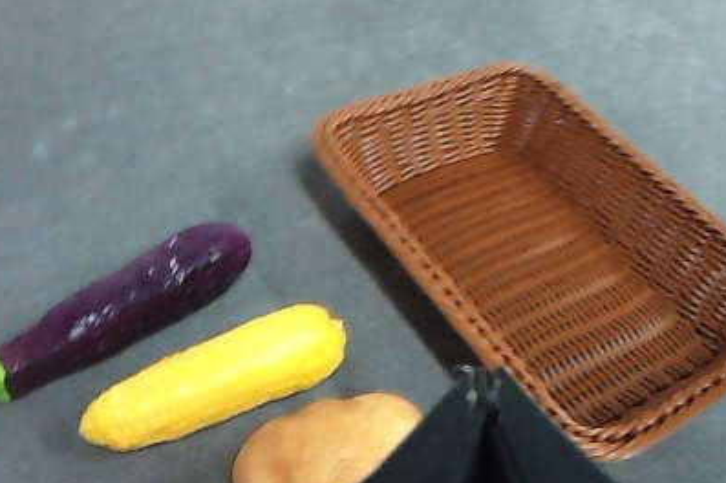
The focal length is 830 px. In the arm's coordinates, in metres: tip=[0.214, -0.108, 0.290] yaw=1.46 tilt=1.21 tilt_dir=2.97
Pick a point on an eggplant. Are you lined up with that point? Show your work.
Eggplant: at (114, 310)
Going straight down, the gripper lands: below the image
Error right in the image: about -0.165 m
Error up in the image: about 0.224 m
Image right, in the arm's axes = (cos(yaw), sin(yaw)) = (cos(1.46), sin(1.46)) = (0.111, 0.994)
Image up, in the arm's axes = (-sin(yaw), cos(yaw)) = (-0.994, 0.111)
Move = error right * image right + error up * image up = -0.165 * (0.111, 0.994) + 0.224 * (-0.994, 0.111) = (-0.241, -0.139) m
Goal = tip + move = (0.214, -0.108) + (-0.241, -0.139) = (-0.027, -0.247) m
Length of the move = sqrt((-0.241)^2 + (-0.139)^2) = 0.278 m
Lined up (within 0.02 m)? 0.278 >= 0.02, so no
